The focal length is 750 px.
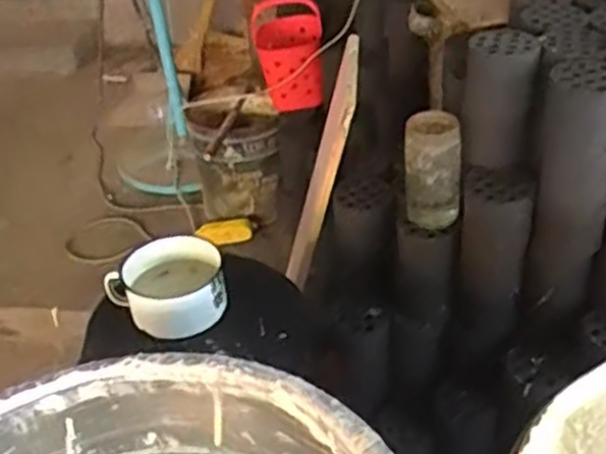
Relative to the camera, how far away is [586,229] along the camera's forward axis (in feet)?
3.505

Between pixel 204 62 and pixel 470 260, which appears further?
pixel 204 62

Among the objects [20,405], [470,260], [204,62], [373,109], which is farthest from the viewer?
[204,62]

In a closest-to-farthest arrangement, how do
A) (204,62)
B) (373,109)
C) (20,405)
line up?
1. (20,405)
2. (373,109)
3. (204,62)

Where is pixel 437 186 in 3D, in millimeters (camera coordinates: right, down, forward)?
(199, -59, 1104)

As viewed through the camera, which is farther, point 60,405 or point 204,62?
point 204,62

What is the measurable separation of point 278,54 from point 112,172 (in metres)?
0.725

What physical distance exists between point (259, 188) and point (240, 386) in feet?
4.245

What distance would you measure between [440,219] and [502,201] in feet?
0.335

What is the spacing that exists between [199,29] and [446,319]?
1877 millimetres

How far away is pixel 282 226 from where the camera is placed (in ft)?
7.182

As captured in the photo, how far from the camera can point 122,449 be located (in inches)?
36.54

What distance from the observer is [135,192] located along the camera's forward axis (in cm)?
236.4

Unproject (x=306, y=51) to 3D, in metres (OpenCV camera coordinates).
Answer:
(0.008, -0.444, 1.902)

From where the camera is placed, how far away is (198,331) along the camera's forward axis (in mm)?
1093

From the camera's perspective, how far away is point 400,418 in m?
1.261

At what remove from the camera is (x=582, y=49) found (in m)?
1.031

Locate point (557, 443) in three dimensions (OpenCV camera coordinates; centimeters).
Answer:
(20.3, 17.3, 59.2)

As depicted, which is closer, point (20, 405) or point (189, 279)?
point (20, 405)

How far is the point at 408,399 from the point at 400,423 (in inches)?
1.74

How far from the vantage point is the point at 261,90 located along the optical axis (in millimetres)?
2160

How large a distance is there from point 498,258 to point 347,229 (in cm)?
26.8

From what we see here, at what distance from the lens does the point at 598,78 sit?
95.5 centimetres
